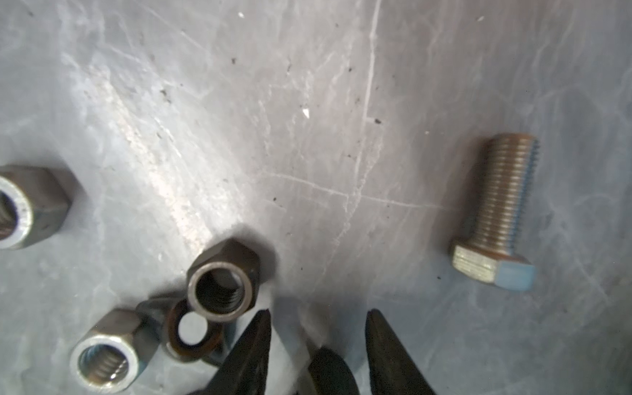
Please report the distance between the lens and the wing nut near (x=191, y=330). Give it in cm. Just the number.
9.2
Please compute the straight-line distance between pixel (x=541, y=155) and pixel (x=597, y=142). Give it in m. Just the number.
0.025
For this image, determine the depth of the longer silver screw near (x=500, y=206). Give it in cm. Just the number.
8.5
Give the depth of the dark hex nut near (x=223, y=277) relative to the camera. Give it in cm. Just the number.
9.8
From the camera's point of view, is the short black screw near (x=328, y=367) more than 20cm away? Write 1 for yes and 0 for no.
0
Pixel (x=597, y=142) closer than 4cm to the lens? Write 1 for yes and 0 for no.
0
